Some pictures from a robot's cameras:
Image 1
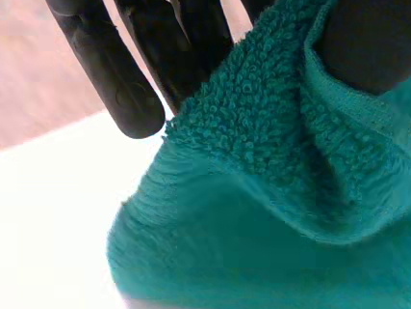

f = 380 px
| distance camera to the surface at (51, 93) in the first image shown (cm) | 64.5 |
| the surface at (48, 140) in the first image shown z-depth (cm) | 62.9 |
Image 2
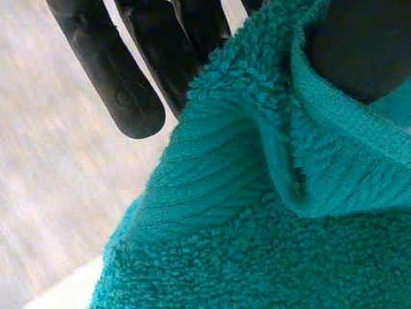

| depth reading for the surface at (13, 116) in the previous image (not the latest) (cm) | 64.3 |
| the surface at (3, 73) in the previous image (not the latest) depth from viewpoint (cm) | 61.9 |
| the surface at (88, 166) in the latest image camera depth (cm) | 62.2 |
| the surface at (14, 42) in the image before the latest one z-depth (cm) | 60.8 |
